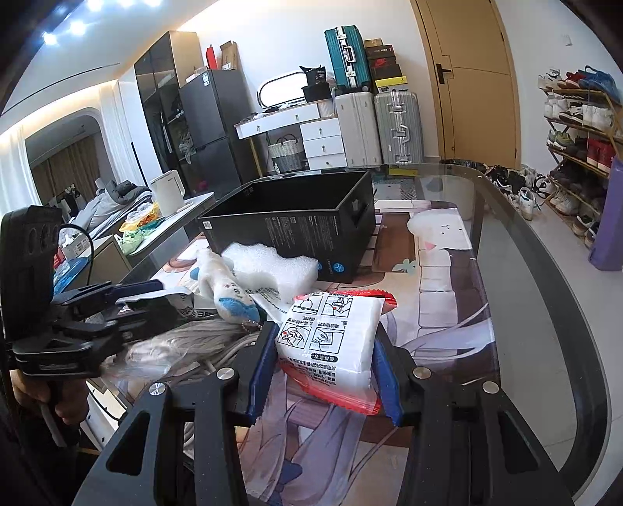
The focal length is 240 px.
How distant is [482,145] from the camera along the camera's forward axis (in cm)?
175.2

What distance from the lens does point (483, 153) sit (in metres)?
1.798

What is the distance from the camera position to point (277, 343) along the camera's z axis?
0.111 metres

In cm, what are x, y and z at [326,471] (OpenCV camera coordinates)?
(0.2, 11.1, 9.6)

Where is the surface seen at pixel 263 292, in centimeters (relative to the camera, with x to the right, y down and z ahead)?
(-5.1, 2.0, 19.8)

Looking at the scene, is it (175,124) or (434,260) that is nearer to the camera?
(434,260)

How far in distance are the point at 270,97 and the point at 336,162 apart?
1079mm

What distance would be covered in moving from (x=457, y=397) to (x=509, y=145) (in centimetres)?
274.1

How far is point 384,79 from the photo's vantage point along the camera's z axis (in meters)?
1.412

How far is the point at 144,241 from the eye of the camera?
0.830 m

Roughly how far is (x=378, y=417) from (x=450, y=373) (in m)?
0.055

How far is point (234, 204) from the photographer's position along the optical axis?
0.300 m

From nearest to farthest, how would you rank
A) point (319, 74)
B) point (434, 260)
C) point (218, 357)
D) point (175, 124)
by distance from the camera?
point (218, 357), point (434, 260), point (319, 74), point (175, 124)

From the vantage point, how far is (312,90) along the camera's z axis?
5.225 feet

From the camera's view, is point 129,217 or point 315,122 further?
point 315,122

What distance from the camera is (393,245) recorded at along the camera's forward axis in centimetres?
26.1

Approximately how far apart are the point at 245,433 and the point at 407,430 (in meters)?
0.100

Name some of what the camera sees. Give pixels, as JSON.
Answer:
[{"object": "table", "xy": [546, 312]}]
